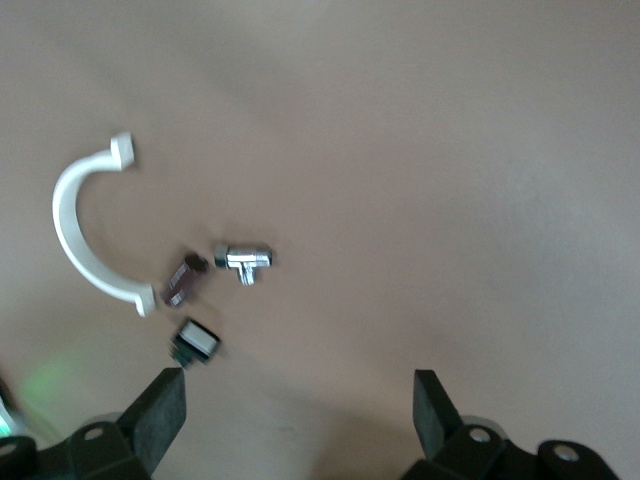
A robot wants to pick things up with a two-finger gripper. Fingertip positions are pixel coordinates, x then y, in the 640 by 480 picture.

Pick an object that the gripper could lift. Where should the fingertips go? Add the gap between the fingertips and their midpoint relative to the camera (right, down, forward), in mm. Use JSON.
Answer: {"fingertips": [[48, 209], [90, 208]], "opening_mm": 53, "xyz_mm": [-277, -39, 419]}

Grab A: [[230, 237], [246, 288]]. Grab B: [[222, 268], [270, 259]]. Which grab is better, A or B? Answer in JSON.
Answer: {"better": "A", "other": "finger_hits_object"}

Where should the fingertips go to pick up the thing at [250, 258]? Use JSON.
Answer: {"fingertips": [[243, 240], [248, 286]]}

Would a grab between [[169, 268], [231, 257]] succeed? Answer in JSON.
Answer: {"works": false, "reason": "slips"}

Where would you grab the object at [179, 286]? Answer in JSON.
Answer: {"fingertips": [[168, 266], [204, 289]]}

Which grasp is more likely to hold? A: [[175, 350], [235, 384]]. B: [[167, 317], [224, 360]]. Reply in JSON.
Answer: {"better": "B", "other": "slips"}

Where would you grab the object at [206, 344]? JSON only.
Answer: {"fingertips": [[168, 329], [217, 360]]}

